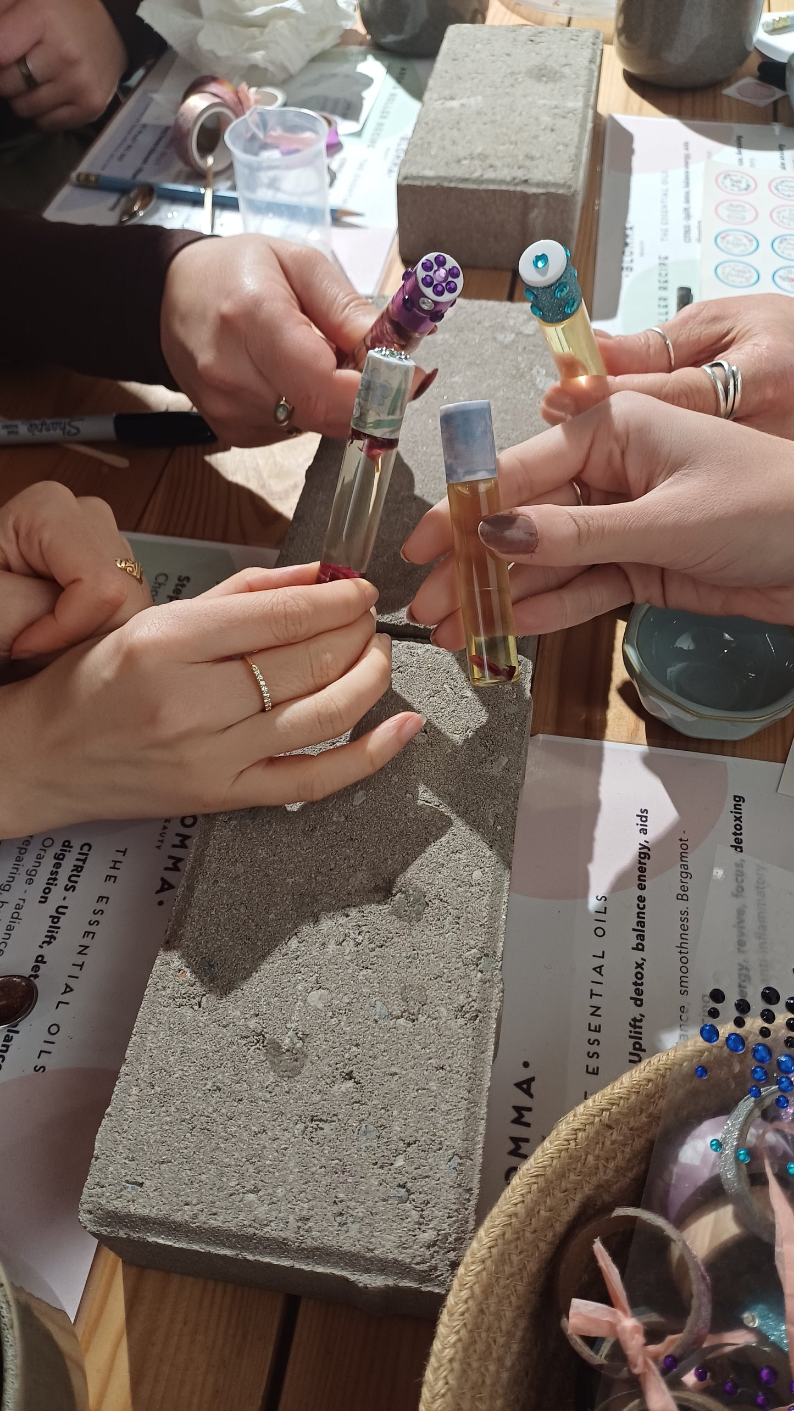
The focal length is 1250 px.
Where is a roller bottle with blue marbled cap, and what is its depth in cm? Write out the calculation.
Location: (469, 544)
Endpoints: (461, 402), (495, 685)
Size in the image = √((495 − 461)² + (685 − 402)²) = 285 px
True size ≈ 8.4 cm
Depth = focal length × true size / size in the image = 1250 × 8.4 / 285 = 36.8 cm
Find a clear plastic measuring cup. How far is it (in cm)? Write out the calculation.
Location: (283, 174)
Endpoints: (263, 107), (303, 244)
Size in the image = √((303 − 263)² + (244 − 107)²) = 143 px
True size ≈ 6.2 cm
Depth = focal length × true size / size in the image = 1250 × 6.2 / 143 = 54.2 cm
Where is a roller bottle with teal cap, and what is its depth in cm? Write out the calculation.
Location: (560, 309)
Endpoints: (536, 240), (584, 375)
Size in the image = √((584 − 536)² + (375 − 240)²) = 143 px
True size ≈ 4.1 cm
Depth = focal length × true size / size in the image = 1250 × 4.1 / 143 = 35.8 cm
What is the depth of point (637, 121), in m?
0.62
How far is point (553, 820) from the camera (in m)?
0.38
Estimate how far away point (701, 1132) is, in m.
0.27
